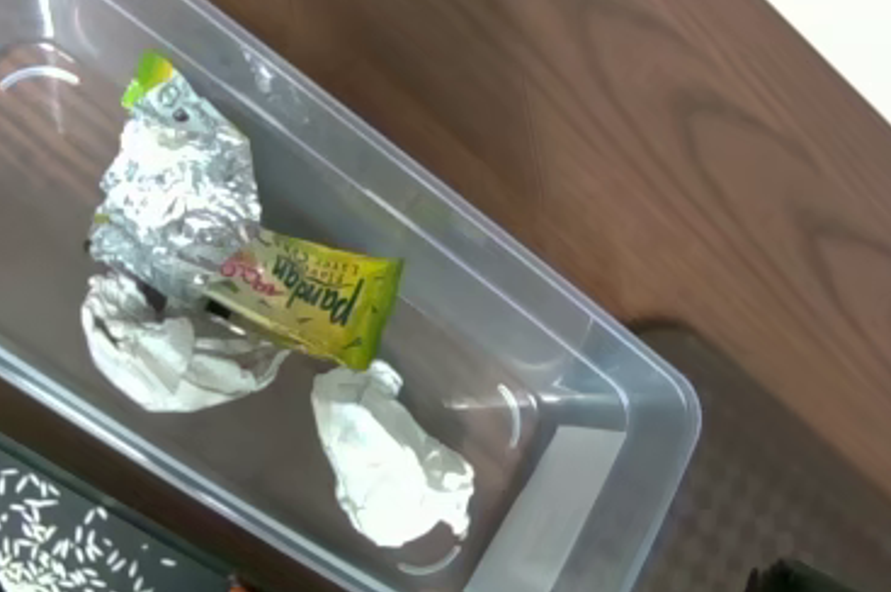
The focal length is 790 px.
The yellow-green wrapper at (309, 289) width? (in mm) 68 mm
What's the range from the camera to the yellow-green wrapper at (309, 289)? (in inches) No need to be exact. 13 in
